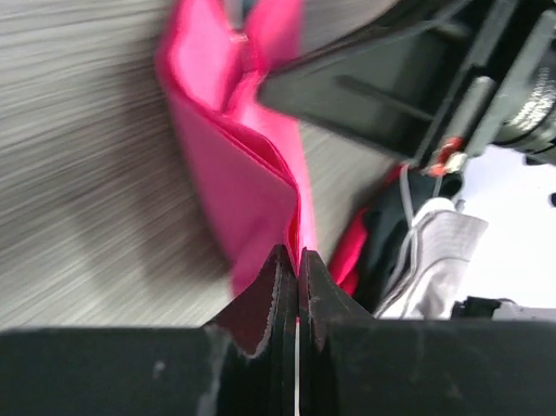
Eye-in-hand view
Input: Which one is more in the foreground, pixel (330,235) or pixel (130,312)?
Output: Pixel (130,312).
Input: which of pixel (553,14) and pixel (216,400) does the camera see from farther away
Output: Pixel (553,14) is further away.
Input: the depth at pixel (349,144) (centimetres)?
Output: 31.0 cm.
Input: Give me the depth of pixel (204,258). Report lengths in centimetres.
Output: That's 20.5 cm.
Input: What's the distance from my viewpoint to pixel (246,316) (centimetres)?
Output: 8.5 cm or so.
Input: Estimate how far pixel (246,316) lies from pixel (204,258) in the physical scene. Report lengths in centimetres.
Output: Around 12.3 cm.
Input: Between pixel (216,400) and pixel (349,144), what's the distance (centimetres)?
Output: It comes to 28.9 cm.
